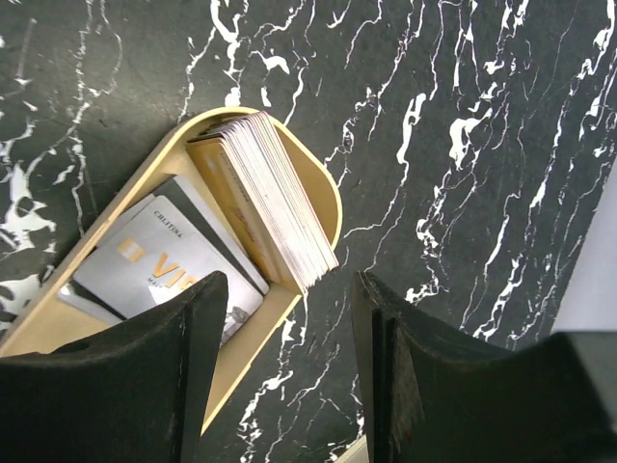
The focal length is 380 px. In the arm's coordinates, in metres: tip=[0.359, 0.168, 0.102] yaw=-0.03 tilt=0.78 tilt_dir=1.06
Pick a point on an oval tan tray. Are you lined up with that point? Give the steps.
Oval tan tray: pixel (52, 323)
Going straight down, the gripper lands at: (238, 242)
Offset right in the picture ≈ -0.093 m
Offset up in the picture ≈ -0.035 m
Picture right, in the arm's axes = (cos(yaw), sin(yaw)) = (cos(-0.03), sin(-0.03)) = (1.000, -0.030)
Picture up, in the arm's axes = (-sin(yaw), cos(yaw)) = (0.030, 1.000)
Move = offset right × picture right + offset up × picture up = -0.093 × (1.000, -0.030) + (-0.035) × (0.030, 1.000) = (-0.094, -0.032) m
Goal = tip + move = (0.359, 0.168) + (-0.094, -0.032) = (0.265, 0.136) m
Length of the move = √((-0.094)² + (-0.032)²) = 0.099 m
Lined up (within 0.02 m)? 0.099 ≥ 0.02, so no
